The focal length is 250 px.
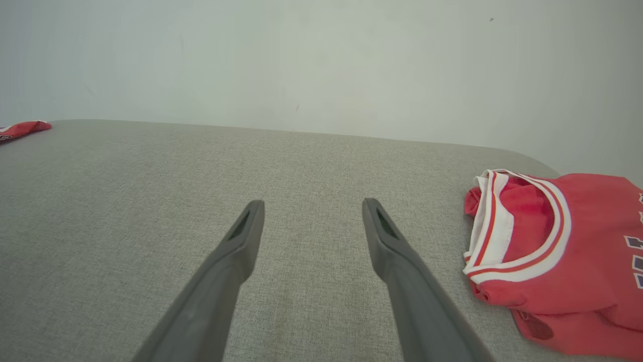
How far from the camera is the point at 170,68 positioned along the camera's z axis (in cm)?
58.3

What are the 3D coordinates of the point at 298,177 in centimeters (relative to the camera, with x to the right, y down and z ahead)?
(-2.9, -2.6, 30.1)

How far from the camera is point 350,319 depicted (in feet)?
0.564

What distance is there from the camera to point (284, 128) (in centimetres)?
62.8

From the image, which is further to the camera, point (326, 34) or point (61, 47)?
point (61, 47)

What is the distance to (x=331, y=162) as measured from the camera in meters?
0.341

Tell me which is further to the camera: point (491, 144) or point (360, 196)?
point (491, 144)

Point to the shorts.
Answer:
(22, 128)

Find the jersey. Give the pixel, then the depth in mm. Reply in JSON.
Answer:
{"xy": [552, 241], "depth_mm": 189}

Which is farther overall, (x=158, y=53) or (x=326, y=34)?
(x=158, y=53)

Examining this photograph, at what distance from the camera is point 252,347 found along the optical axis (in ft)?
0.514

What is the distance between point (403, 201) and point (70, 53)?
0.888 m

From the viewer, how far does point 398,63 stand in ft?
1.695

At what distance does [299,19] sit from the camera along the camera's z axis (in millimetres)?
499

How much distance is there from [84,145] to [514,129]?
82.7cm

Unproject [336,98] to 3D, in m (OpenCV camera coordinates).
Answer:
(0.035, -0.234, 0.573)

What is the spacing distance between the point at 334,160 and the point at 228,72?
1.344 ft

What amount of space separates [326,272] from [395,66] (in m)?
0.495

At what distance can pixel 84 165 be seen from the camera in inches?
11.98
